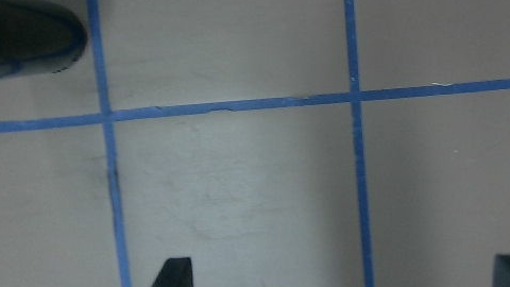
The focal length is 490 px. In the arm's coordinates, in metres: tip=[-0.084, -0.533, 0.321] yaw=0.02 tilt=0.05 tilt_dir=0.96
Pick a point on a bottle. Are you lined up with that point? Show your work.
Bottle: pixel (14, 35)
Spot straight below the gripper: (305, 127)
Error right in the picture ≈ -0.207 m
Error up in the picture ≈ 0.086 m
Picture right, in the arm's axes = (cos(yaw), sin(yaw)) = (cos(0.02), sin(0.02)) = (1.000, 0.020)
Picture up, in the arm's axes = (-sin(yaw), cos(yaw)) = (-0.020, 1.000)
Move = error right · picture right + error up · picture up = -0.207 · (1.000, 0.020) + 0.086 · (-0.020, 1.000) = (-0.209, 0.082) m
Goal = tip + move = (-0.084, -0.533) + (-0.209, 0.082) = (-0.293, -0.451) m
Length of the move = √((-0.209)² + 0.082²) = 0.225 m
Lined up (within 0.02 m)? 0.225 ≥ 0.02, so no
